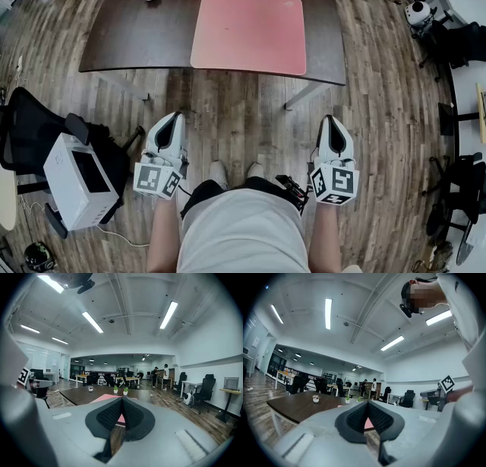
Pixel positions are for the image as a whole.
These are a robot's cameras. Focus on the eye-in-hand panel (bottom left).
Q1. is pixel column 93, row 328 closer than 1 m to the camera
(Y/N)
A1. N

Q2. Using depth, how far is pixel column 142, row 330 from the mat located at column 104, row 398?
A2. 3.52 m

Q3. From the viewpoint of this shot, is the mat located at column 104, row 398 under 1.1 m away? (Y/N)
A3. Y

